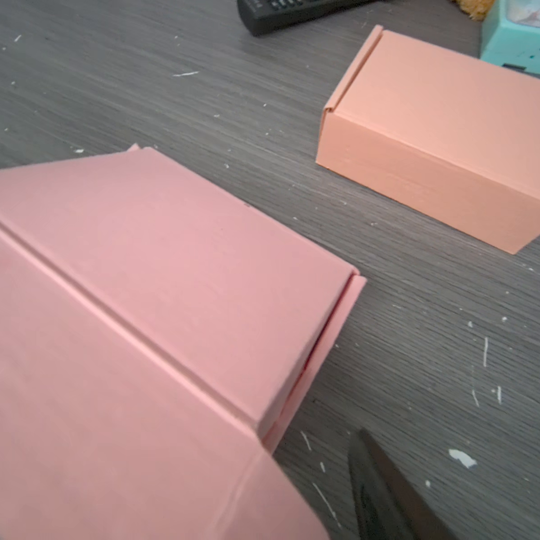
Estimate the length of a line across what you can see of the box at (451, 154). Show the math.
Physical size ≈ 11.0 cm
Endpoints: (432, 216), (482, 61)
Size in the image = √((482 - 432)² + (216 - 61)²) = 163 px
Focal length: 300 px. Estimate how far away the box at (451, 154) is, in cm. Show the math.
Depth = focal length × physical size / size in the image = 300 × 11.0 / 163 = 20.2 cm
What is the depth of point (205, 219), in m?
0.142
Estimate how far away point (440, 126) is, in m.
0.190
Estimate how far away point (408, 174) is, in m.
0.198
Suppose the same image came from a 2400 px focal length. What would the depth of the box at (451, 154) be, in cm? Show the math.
Depth = focal length × physical size / size in the image = 2400 × 11.0 / 163 = 162.0 cm
